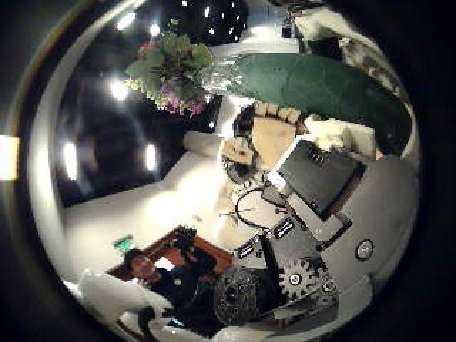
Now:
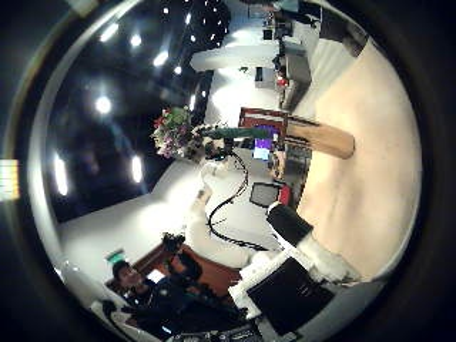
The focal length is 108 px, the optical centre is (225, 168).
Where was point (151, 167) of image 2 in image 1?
[164, 156]
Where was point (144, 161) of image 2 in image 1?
[157, 150]
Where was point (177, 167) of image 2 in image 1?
[189, 157]
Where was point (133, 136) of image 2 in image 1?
[148, 124]
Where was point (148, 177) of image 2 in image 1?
[160, 165]
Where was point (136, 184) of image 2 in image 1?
[148, 172]
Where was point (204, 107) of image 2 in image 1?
[219, 101]
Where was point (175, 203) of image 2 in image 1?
[187, 192]
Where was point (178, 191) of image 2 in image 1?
[190, 181]
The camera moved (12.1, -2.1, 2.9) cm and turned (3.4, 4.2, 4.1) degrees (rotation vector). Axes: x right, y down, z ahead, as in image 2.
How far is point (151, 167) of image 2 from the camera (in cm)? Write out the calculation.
In image 1: (164, 156)
Lens distortion: too large to triangulate
Estimated depth ≈ 275.6 cm
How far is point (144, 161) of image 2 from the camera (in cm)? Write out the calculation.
In image 1: (157, 150)
Lens distortion: too large to triangulate
Estimated depth ≈ 251.3 cm
